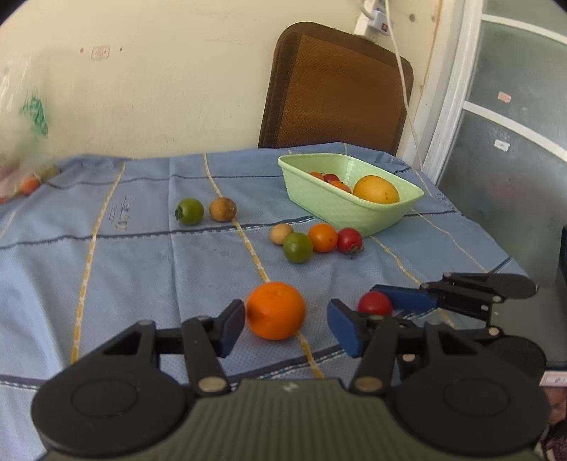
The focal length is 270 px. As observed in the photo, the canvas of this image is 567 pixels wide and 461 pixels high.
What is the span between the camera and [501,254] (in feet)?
1.192

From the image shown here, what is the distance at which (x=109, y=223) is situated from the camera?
9.40 inches

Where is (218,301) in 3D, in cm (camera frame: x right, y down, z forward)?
(-5.4, 4.3, 19.0)

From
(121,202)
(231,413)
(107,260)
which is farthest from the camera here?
(121,202)

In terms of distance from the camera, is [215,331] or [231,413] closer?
[231,413]

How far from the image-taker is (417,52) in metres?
0.493

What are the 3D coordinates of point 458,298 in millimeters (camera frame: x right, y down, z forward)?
(126, 41, 167)

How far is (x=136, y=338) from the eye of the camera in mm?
80

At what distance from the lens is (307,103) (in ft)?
1.542

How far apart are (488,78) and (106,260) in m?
0.789

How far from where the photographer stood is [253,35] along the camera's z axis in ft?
1.186

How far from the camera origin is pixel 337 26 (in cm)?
39.4

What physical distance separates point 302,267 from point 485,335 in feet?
0.544

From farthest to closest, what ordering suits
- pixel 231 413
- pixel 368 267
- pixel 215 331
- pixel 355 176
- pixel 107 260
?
pixel 355 176
pixel 368 267
pixel 107 260
pixel 215 331
pixel 231 413

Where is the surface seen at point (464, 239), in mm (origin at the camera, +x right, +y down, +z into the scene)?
(292, -8, 374)

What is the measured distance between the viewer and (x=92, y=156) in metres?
0.360

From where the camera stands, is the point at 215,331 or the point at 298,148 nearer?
the point at 215,331

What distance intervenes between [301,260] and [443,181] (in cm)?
57.1

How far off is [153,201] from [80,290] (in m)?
0.162

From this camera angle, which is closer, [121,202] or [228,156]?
[121,202]

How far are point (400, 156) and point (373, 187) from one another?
1.504 ft

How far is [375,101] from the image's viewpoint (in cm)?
52.5

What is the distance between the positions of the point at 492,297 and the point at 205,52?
0.517 m
